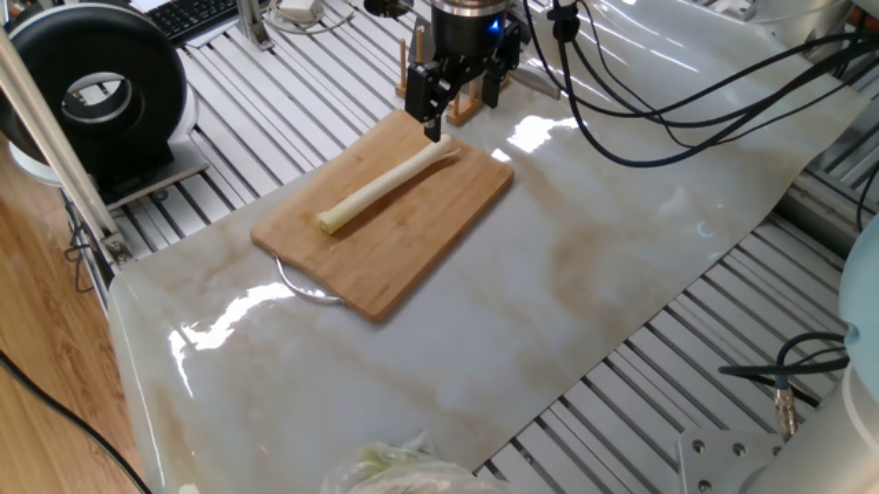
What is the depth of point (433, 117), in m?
0.693
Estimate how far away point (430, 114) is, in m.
0.685
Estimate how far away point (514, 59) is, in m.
0.718
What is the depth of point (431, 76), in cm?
63.9
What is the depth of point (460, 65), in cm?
66.0
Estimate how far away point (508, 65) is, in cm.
72.5
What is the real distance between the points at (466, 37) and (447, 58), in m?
0.035
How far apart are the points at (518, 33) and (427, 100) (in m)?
0.132
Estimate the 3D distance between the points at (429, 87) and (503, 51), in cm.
13.3
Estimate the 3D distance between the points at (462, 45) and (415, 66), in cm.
5.1
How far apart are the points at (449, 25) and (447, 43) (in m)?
0.021
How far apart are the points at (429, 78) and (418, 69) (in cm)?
1.4
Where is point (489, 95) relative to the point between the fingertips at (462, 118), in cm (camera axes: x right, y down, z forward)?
3.3, -2.9, 0.6
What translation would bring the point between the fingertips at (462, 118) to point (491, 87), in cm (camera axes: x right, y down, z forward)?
3.3, -3.6, -0.4
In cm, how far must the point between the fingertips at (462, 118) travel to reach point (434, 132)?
5.1
